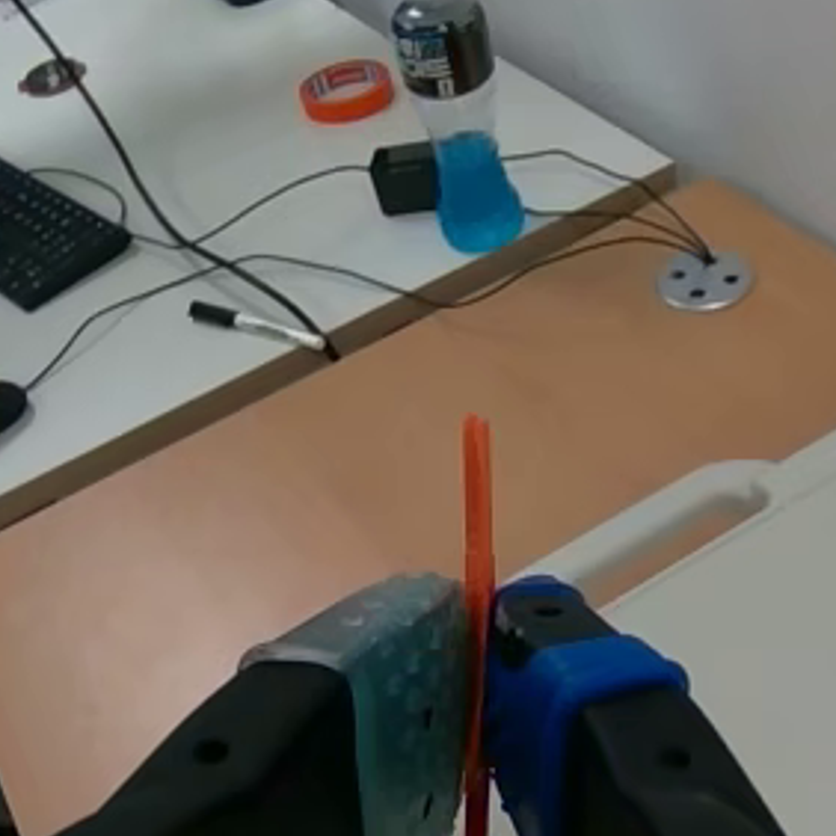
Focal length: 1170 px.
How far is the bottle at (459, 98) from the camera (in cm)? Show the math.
Real size: about 5.8 cm
Endpoints: (419, 108), (494, 90)
Size in pixels = sqrt((494 - 419)^2 + (108 - 90)^2) = 77 px
Depth = focal length * real size / size in pixels = 1170 * 5.8 / 77 = 88.1 cm
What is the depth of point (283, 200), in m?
1.035
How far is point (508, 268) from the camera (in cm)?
94.6
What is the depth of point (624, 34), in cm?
98.3
